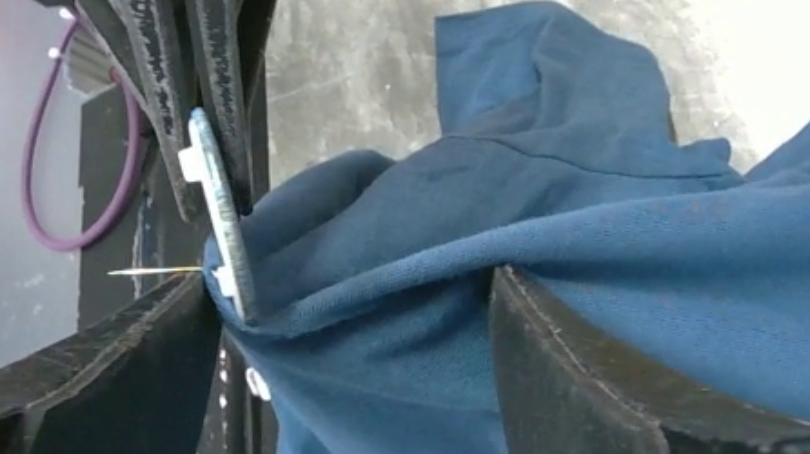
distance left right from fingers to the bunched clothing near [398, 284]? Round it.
1 cm to the right

